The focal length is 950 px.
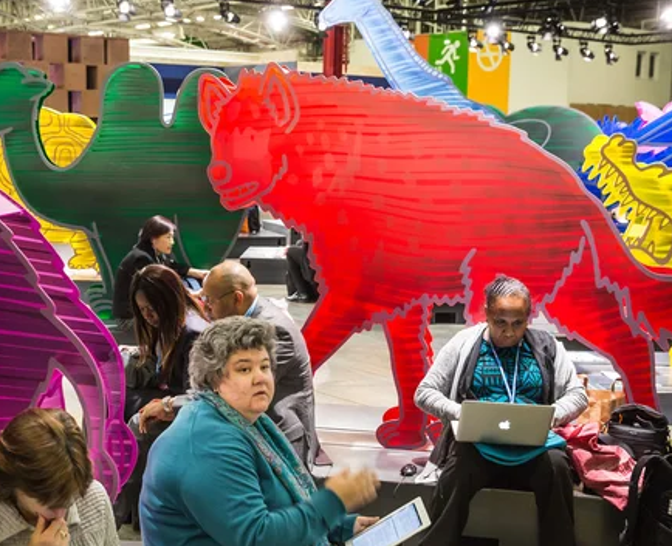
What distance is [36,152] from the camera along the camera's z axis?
6.65m

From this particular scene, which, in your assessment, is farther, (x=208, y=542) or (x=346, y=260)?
(x=346, y=260)

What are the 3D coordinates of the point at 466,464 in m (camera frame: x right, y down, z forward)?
(0.54, 0.80, 3.92)

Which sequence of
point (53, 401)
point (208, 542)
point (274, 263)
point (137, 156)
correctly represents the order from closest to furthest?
point (208, 542) < point (53, 401) < point (137, 156) < point (274, 263)

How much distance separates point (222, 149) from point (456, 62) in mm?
12952

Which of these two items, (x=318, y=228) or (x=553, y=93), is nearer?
(x=318, y=228)

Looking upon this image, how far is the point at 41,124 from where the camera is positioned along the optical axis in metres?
8.01

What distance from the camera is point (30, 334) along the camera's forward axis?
9.28 ft

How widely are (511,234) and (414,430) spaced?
1170mm

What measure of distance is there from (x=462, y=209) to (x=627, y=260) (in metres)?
0.89

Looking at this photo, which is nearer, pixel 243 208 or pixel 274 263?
pixel 243 208

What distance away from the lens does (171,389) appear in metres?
4.03

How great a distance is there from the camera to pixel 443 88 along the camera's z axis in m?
5.49

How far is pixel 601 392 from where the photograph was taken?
5411mm

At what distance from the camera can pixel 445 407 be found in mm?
3942

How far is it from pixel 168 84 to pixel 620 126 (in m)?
7.40

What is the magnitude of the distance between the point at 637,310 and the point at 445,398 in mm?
1475

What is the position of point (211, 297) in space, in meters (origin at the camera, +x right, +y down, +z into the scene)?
(-0.50, 0.10, 3.80)

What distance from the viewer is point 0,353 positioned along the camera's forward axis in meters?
2.81

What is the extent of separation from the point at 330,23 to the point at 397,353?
2.08m

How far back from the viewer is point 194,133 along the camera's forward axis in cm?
649

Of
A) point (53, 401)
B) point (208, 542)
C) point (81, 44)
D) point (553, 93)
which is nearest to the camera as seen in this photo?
point (208, 542)

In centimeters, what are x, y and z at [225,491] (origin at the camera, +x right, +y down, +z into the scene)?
(-27, 53, 228)
